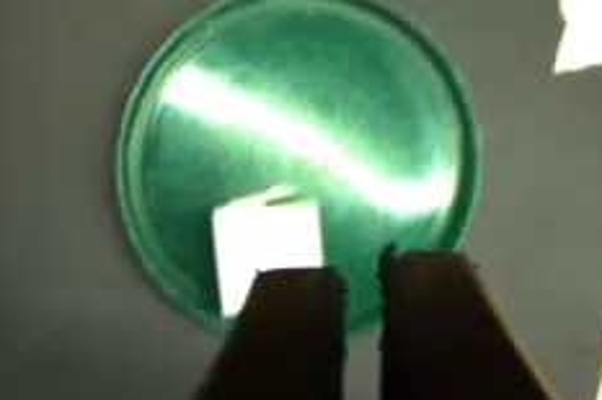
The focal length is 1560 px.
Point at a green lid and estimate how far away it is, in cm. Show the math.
Pixel: (306, 91)
Edge pixels: (117, 153), (479, 160)
Span in the image = √((479 − 117)² + (160 − 153)²) = 362 px
Actual span ≈ 7.5 cm
Distance from the camera = focal length × actual span ÷ span in the image = 1560 × 7.5 ÷ 362 = 32.3 cm
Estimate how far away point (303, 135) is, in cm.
32.5
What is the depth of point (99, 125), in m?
0.324
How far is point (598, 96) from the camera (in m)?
0.345
